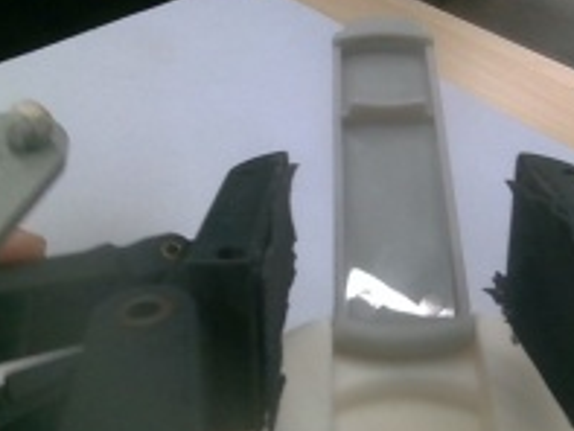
The spot at (473, 39) is at a depth of 43.1 cm.
The spot at (199, 202) lies at roughly 30.5 cm from the camera.
The spot at (330, 27) lies at roughly 41.5 cm from the camera.
The spot at (179, 222) appears at a camera distance of 29.7 cm.
The vector from the spot at (179, 222) to the spot at (287, 48) has a length of 15.9 cm.
Measured from the camera, the spot at (316, 301) is 25.7 cm away.
